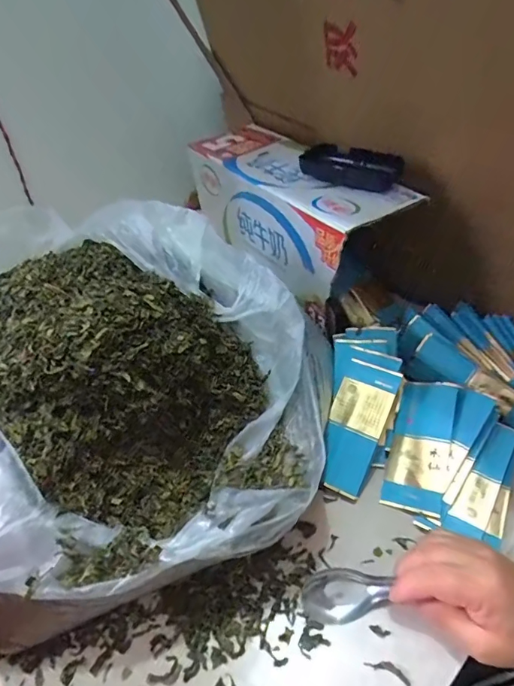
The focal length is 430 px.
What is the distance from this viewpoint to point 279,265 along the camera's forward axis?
0.564m

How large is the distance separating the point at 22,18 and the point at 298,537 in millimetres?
837

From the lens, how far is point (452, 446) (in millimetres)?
415

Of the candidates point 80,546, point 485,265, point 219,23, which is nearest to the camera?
point 80,546

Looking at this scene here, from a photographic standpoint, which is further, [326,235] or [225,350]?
[326,235]

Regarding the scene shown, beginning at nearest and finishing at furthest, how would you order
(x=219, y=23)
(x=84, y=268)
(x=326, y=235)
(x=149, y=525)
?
(x=149, y=525), (x=84, y=268), (x=326, y=235), (x=219, y=23)

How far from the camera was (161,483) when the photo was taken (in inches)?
14.19

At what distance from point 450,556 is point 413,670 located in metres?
0.088

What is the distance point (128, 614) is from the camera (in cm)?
35.9

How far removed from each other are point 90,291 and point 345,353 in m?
0.263

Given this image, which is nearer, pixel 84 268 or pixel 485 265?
pixel 84 268

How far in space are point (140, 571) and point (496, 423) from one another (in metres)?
0.358

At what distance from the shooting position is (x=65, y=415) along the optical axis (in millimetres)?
312

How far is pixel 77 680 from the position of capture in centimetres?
33.0

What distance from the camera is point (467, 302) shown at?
531mm

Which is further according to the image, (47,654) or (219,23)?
(219,23)

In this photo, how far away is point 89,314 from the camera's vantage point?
322 mm

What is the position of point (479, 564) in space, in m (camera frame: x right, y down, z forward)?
(0.158, 0.157, 0.305)

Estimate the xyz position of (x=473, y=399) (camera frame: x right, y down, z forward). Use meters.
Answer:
(0.221, 0.058, 0.440)

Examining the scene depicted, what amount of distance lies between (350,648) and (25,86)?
0.907 metres

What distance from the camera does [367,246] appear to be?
1.707ft

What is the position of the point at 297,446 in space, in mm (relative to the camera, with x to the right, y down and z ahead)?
(34, 87, 362)

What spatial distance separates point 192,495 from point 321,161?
0.398m
